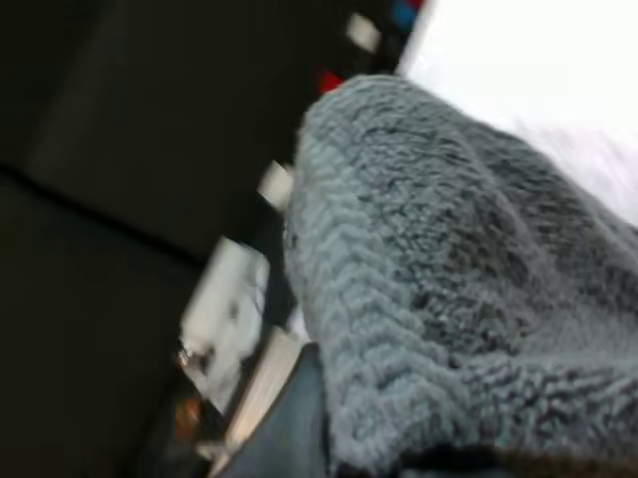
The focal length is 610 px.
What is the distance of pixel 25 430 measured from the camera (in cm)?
98.7

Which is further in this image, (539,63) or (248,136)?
(248,136)

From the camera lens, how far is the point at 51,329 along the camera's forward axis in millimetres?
980

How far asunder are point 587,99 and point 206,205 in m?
0.732

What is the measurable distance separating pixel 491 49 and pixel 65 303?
75.6 cm

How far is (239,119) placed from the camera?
108.8cm

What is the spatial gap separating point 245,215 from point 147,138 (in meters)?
0.227

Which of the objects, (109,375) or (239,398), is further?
(109,375)

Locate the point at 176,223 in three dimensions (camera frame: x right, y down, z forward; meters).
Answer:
(-0.261, -0.043, 1.061)

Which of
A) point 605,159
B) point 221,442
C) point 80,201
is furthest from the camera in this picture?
point 80,201

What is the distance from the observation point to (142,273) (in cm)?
104.3

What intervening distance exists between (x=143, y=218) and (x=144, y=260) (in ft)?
0.238

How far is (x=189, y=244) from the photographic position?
1081 millimetres

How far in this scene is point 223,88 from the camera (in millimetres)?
1060

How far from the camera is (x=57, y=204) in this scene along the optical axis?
951mm

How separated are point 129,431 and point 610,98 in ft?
3.102

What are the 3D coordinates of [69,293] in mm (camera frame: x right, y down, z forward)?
(-413, 72, 984)

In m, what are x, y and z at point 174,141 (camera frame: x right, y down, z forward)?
(-0.256, -0.181, 1.031)

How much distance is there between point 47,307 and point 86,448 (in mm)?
263

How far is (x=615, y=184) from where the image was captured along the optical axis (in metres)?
0.443

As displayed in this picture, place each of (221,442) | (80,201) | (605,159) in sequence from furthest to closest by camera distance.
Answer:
(80,201) > (221,442) > (605,159)

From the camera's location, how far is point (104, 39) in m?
0.941

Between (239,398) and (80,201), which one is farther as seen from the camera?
(80,201)
